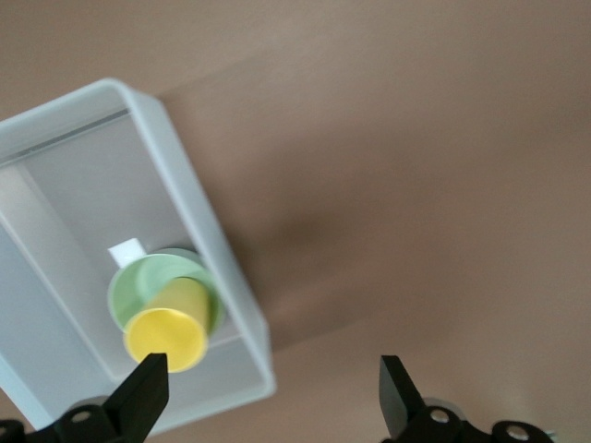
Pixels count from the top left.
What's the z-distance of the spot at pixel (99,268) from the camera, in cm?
41 cm
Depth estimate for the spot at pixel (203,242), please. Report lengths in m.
0.31 m
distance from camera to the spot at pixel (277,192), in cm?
40 cm
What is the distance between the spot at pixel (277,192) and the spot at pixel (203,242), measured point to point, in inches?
5 in
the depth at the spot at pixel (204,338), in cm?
35 cm
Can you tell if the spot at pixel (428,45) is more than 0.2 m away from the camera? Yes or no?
Yes
